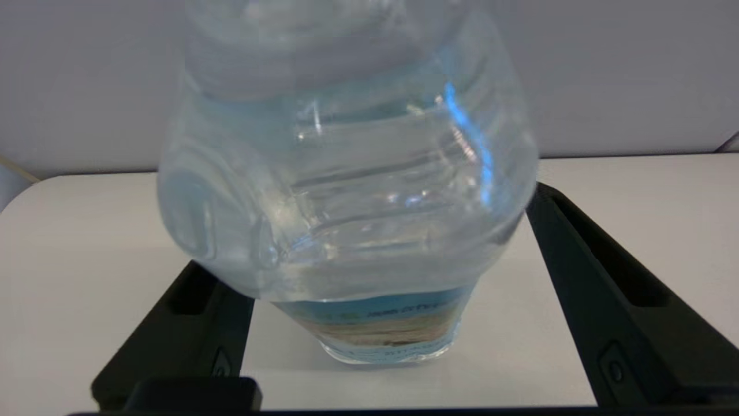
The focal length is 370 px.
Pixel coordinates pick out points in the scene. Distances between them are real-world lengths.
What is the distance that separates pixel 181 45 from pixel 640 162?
9.20 inches

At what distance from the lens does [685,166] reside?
19.7 cm

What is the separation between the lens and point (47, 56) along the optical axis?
0.527 feet

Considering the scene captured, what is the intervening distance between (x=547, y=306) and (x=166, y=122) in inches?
8.19

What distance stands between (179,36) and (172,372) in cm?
13.9

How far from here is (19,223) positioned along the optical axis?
0.723 ft

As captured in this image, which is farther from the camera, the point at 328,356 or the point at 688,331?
the point at 328,356

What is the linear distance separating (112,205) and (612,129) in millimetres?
281

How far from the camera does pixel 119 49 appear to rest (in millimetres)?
156

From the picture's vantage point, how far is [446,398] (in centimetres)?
15.4

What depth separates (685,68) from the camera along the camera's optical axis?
0.153 m

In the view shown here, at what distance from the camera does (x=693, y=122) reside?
179 mm

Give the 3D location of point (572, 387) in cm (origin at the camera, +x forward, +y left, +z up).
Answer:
(15.2, -8.1, -7.2)

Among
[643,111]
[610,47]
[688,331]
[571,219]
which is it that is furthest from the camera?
[643,111]

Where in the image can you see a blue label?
(381, 320)

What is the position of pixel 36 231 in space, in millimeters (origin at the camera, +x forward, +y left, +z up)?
(216, 198, -11)

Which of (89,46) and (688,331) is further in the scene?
(89,46)

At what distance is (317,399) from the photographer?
15.8 centimetres
